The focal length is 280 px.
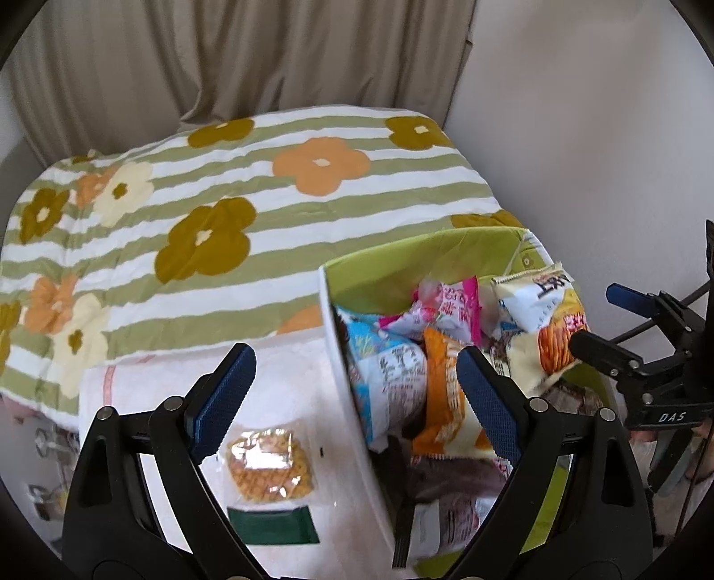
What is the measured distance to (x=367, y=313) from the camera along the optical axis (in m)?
0.272

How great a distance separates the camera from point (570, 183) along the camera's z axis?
23.81 inches

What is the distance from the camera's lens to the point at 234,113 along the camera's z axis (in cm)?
94.9

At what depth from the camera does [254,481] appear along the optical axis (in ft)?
0.703

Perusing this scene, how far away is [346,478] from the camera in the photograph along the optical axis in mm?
234

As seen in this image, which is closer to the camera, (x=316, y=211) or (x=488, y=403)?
(x=488, y=403)

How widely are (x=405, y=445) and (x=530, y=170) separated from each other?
3.068ft

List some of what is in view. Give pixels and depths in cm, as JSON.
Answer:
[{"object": "waffle pack", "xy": [268, 464], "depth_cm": 22.8}]

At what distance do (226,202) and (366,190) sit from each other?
0.387 metres

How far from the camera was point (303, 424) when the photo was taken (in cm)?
26.4

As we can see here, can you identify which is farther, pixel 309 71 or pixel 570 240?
pixel 309 71

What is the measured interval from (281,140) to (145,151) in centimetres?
59.5

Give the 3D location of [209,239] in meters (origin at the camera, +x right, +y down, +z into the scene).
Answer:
(-0.362, -0.085, 0.603)

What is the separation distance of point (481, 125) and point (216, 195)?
102.3cm

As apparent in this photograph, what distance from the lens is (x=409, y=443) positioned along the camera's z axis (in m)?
0.192

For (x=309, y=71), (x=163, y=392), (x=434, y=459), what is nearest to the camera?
(x=434, y=459)

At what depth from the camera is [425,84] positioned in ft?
3.297

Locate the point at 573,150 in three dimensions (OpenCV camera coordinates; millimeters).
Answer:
(639, -366, 558)
